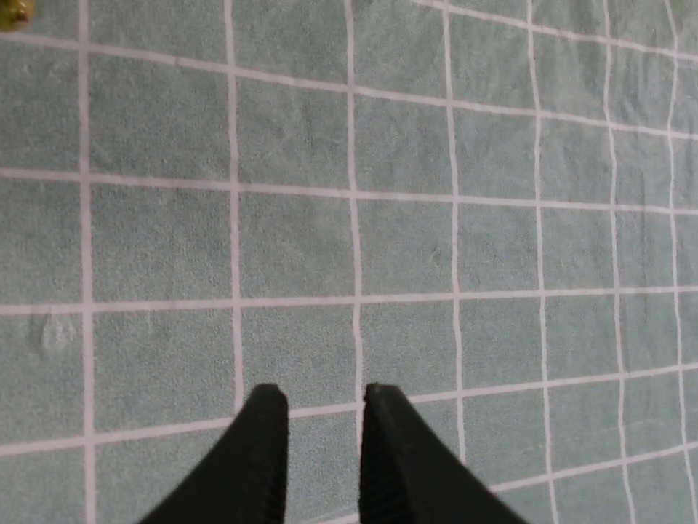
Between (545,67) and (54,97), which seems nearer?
(54,97)

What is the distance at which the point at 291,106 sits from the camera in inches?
9.12

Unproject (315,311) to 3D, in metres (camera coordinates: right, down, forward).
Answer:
(-0.012, 0.017, 0.232)

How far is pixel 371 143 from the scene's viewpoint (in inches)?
9.77

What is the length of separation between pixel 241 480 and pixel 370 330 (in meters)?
0.164

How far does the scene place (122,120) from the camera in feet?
0.657

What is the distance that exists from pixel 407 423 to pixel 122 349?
125 millimetres

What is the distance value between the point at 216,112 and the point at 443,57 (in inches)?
4.05

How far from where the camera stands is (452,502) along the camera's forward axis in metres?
0.078

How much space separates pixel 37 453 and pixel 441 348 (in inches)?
5.84

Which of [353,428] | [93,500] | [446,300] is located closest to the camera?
[93,500]

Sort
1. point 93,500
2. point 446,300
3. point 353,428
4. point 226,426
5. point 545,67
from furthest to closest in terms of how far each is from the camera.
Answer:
point 545,67 > point 446,300 > point 353,428 > point 226,426 > point 93,500

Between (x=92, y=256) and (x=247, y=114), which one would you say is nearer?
(x=92, y=256)

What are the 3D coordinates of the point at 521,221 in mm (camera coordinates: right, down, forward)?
(74, -17, 287)

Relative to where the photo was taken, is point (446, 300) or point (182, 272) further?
point (446, 300)

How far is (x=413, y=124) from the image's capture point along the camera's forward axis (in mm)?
259

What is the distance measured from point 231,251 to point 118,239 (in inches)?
1.45

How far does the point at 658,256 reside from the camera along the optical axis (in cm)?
33.4

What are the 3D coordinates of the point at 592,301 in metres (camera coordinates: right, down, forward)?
(0.111, 0.018, 0.307)

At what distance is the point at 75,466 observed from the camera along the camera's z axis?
0.613 feet

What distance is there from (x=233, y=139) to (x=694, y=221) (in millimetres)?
255

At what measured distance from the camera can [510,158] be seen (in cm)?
28.5

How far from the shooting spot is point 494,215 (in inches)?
10.97
